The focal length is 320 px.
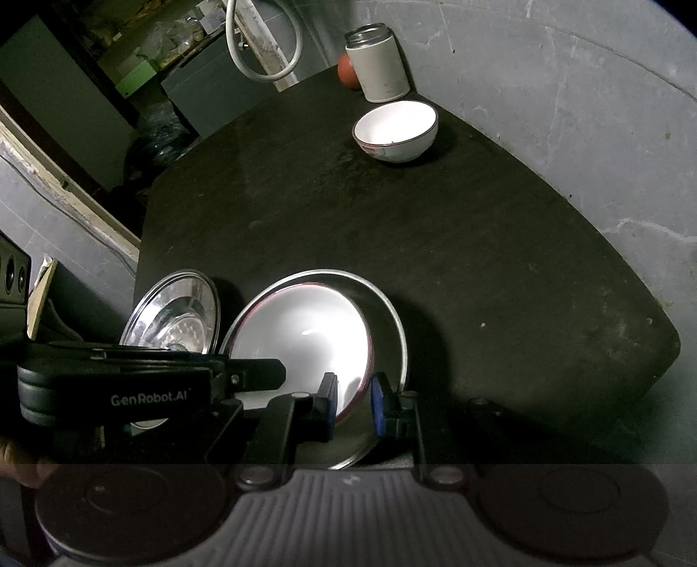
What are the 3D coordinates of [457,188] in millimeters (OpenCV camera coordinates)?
(91, -102, 265)

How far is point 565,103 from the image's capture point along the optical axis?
0.524 ft

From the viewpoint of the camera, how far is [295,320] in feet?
0.607

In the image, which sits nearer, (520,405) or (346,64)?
(520,405)

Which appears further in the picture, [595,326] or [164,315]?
[164,315]

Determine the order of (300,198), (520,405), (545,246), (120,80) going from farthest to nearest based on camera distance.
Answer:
(120,80)
(300,198)
(545,246)
(520,405)

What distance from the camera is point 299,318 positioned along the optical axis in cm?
18.5

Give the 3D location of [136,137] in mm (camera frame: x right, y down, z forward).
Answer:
(-1264, -957, 1376)

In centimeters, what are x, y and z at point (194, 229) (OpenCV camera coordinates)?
(-21.7, -9.9, 39.1)

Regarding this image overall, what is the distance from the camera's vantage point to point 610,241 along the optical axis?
193mm

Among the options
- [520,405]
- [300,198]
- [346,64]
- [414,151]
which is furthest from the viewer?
[346,64]

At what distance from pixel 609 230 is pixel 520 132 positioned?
0.118 metres

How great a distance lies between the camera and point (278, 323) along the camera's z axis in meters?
0.185

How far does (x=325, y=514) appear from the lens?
1.76 inches

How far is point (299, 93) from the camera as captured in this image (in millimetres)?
490

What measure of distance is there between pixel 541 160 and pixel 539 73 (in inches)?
3.36

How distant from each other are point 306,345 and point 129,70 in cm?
209.2

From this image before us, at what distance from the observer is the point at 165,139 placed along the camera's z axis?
1332mm

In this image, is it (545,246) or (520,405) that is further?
(545,246)

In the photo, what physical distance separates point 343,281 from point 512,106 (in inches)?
8.63

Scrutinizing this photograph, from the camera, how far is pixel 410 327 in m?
0.222

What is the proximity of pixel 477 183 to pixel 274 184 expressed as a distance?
0.234m
